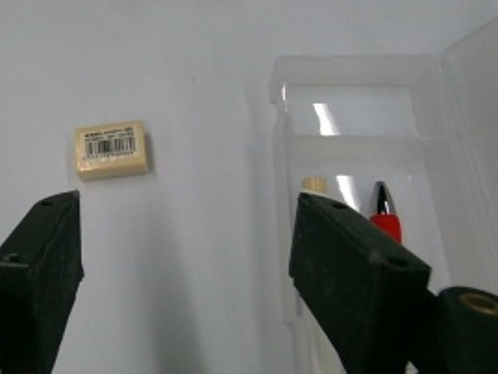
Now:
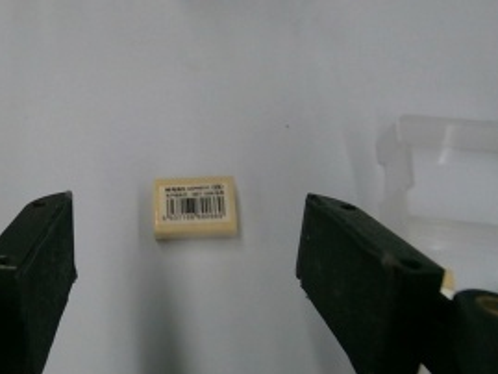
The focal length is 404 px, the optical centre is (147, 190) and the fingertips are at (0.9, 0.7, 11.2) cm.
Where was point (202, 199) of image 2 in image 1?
[116, 140]
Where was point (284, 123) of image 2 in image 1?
[189, 74]
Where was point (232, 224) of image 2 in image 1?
[142, 159]
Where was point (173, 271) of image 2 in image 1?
[96, 206]
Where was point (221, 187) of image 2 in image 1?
[131, 129]
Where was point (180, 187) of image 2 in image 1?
[97, 133]
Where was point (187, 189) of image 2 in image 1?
[103, 133]
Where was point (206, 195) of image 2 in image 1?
[119, 136]
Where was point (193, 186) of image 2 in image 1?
[108, 130]
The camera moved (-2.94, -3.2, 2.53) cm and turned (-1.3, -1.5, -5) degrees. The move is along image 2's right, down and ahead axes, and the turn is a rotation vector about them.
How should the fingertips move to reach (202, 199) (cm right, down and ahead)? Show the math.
Match in image 1: (116, 140)
Lens distortion: small
Without the rotation = (116, 140) rotated by (1.3, 1.5, 5) degrees = (131, 129)
Disparity in x = 131 − 202 = -71 px
Pixels from centre = 131 − 147 = -16 px
Depth = (focal length × move right − pixels from centre × move ahead) ÷ disparity = (404 × (-2.94) − (-16) × 2.53) ÷ (-71) = (-1187.76 − (-40.48)) ÷ (-71) = -1147.28 ÷ (-71) = 16.2 cm
Right of the camera = (x − centre x) × depth ÷ focal length = (202 − 147) × 16.2 ÷ 404 = 2.2 cm
Down from the camera = (y − centre y) × depth ÷ focal length = (199 − 190) × 16.2 ÷ 404 = 0.4 cm
From the fingertips = (right, down, depth) − fingertips = (2.2, 0.4, 16.2) − (0.9, 0.7, 11.2) = (1.3, -0.3, 5.0) cm
Is that point where the fingertips would close? no
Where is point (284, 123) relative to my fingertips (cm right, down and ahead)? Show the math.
Match in image 1: (189, 74)
Lens distortion: small
Without the rotation = (189, 74) rotated by (1.3, 1.5, 5) degrees = (210, 68)
Disparity in x = 210 − 284 = -74 px
Pixels from centre = 210 − 147 = 63 px
Depth = (focal length × move right − pixels from centre × move ahead) ÷ disparity = (404 × (-2.94) − 63 × 2.53) ÷ (-74) = (-1187.76 − 159.39) ÷ (-74) = -1347.15 ÷ (-74) = 18.2 cm
Right of the camera = (x − centre x) × depth ÷ focal length = (284 − 147) × 18.2 ÷ 404 = 6.2 cm
Down from the camera = (y − centre y) × depth ÷ focal length = (123 − 190) × 18.2 ÷ 404 = -3.0 cm
From the fingertips = (right, down, depth) − fingertips = (6.2, -3.0, 18.2) − (0.9, 0.7, 11.2) = (5.3, -3.7, 7.0) cm
Is that point where the fingertips would close? no
